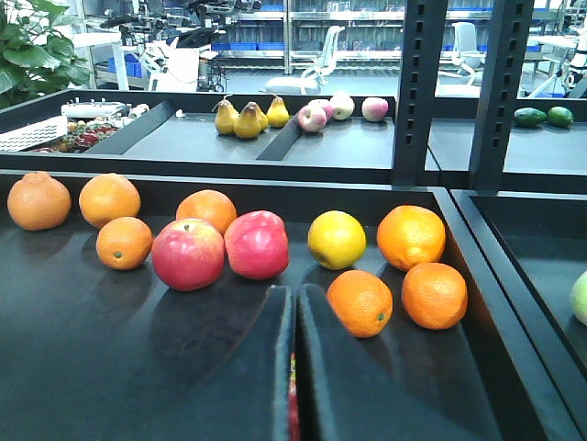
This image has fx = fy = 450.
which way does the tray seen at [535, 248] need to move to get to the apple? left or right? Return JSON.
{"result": "left"}
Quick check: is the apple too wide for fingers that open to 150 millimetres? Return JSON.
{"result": false}
